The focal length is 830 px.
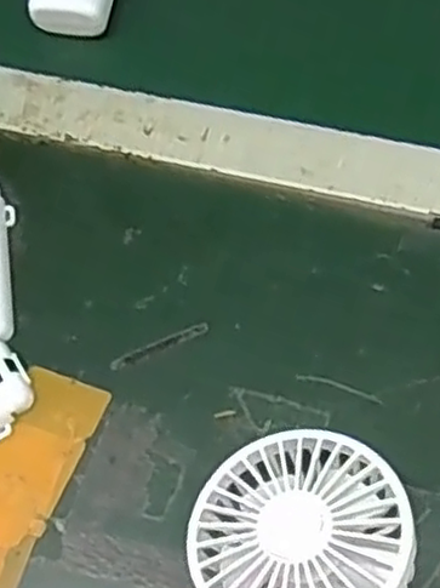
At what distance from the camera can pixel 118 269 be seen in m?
0.429

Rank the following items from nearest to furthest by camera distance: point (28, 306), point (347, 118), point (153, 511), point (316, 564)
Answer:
point (316, 564) < point (153, 511) < point (28, 306) < point (347, 118)

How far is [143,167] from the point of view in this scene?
1.487 ft

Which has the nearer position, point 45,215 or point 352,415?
point 352,415

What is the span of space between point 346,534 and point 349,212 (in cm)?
18.3

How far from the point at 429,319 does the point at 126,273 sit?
154 mm

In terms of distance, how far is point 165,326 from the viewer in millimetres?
414

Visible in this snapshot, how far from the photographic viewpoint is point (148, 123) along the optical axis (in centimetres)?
46.1

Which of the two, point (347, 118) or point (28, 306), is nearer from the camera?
point (28, 306)

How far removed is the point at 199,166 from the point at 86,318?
0.103 metres

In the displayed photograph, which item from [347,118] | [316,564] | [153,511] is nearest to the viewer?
[316,564]

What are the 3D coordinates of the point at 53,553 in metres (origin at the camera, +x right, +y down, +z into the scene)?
(-0.074, 0.116, 0.364)

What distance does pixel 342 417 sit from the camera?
15.21 inches

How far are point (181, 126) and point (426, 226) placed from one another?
5.58 inches

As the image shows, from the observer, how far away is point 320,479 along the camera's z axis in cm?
32.5

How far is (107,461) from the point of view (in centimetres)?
38.3

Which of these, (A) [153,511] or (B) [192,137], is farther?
(B) [192,137]

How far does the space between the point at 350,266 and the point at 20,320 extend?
6.66 inches

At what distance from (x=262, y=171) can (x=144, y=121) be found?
0.236ft

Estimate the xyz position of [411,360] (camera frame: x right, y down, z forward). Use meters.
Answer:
(0.093, 0.033, 0.398)

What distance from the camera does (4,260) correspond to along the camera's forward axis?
1.411ft

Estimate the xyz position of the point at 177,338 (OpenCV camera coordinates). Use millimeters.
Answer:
(-21, 23, 410)

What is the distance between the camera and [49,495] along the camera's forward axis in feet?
1.234
